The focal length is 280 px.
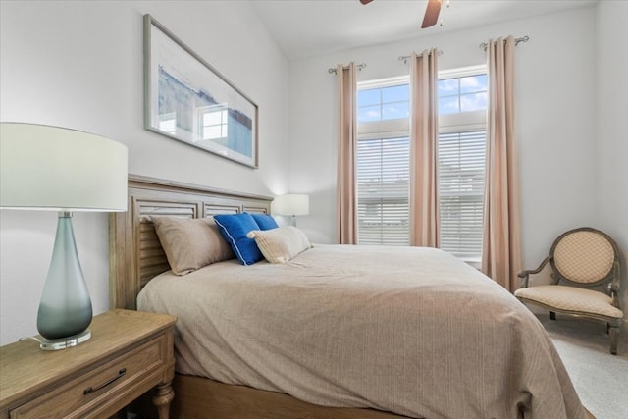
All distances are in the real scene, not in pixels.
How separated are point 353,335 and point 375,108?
3288 mm

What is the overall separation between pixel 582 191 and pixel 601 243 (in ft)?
2.02

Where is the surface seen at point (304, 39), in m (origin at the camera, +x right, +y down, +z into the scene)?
(-0.12, -2.13, 3.55)

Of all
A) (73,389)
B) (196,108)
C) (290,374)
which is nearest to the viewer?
(73,389)

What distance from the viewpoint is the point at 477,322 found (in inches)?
40.0

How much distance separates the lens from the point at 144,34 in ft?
5.66

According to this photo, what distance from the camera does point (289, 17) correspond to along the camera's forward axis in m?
3.17

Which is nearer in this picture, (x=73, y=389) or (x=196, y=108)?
(x=73, y=389)

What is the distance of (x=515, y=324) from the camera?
0.99 m

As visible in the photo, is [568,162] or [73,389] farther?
[568,162]

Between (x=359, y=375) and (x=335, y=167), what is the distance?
117 inches

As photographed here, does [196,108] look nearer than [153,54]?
No

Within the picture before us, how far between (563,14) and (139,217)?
4.51 metres

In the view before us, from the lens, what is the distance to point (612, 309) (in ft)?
7.04

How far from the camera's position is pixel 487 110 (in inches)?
128

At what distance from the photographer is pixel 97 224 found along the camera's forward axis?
1.43 metres

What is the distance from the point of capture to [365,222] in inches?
149

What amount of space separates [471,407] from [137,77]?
228cm

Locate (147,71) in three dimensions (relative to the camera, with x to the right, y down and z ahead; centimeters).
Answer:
(-101, -84, 172)

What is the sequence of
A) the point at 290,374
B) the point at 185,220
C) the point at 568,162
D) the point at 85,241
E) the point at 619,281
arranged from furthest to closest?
the point at 568,162
the point at 619,281
the point at 185,220
the point at 85,241
the point at 290,374

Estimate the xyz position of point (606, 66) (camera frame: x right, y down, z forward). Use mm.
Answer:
(2876, -1407, 2783)

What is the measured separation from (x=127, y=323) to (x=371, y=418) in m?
1.06

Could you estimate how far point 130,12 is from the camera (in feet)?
5.39
